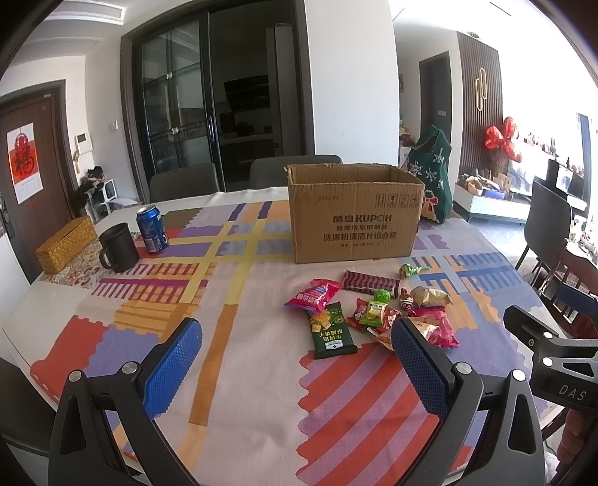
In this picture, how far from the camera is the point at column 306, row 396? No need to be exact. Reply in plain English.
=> From where the picture was taken, the point at column 306, row 396 is about 21cm away.
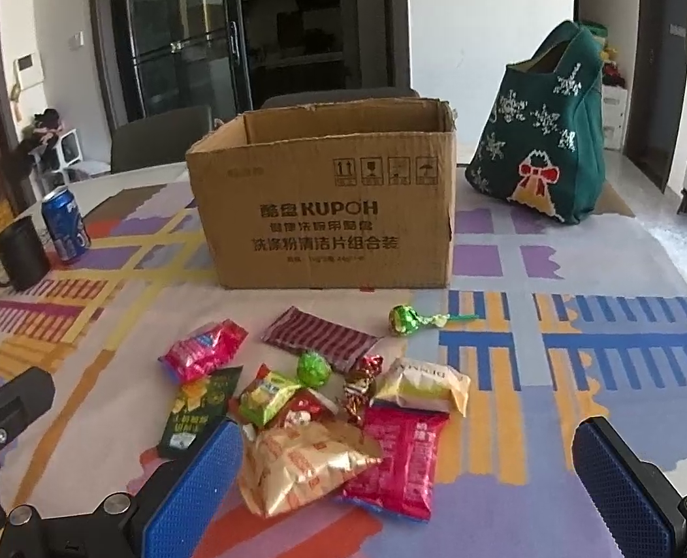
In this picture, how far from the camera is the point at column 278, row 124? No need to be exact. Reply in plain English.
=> From where the picture was taken, the point at column 278, row 124 is about 43cm away.
